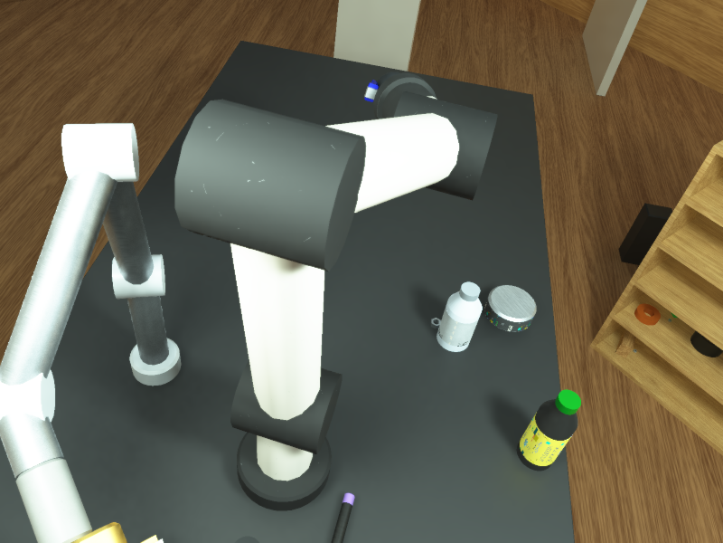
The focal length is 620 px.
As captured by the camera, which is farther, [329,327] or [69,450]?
[329,327]

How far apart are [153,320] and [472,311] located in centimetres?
47.1

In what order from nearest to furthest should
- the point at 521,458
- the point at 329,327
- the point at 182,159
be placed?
the point at 182,159
the point at 521,458
the point at 329,327

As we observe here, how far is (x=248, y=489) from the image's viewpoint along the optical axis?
0.796m

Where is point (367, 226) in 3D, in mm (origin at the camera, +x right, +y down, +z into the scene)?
(12, -88, 1222)

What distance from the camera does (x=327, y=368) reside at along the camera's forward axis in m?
0.975

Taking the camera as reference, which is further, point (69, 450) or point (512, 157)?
point (512, 157)

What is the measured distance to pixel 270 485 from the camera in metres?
0.796

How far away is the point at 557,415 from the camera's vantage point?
0.818 metres

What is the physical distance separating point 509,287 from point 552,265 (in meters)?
1.249

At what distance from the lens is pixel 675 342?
1.846 metres

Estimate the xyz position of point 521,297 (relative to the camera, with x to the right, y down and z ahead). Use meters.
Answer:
(0.280, 0.045, 1.087)

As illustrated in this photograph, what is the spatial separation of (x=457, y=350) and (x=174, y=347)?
0.449 meters

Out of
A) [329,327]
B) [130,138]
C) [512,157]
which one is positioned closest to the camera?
[130,138]

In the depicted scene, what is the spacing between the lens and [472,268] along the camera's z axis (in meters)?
1.175

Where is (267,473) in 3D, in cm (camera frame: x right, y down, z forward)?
(-12.2, 26.1, 80.3)

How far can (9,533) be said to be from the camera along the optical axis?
29.61 inches

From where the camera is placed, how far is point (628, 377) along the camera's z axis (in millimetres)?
1945

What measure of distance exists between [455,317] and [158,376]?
453mm

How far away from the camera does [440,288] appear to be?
1.128m

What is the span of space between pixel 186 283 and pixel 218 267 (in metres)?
0.064

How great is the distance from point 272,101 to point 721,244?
1264mm

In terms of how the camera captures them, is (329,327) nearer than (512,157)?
Yes
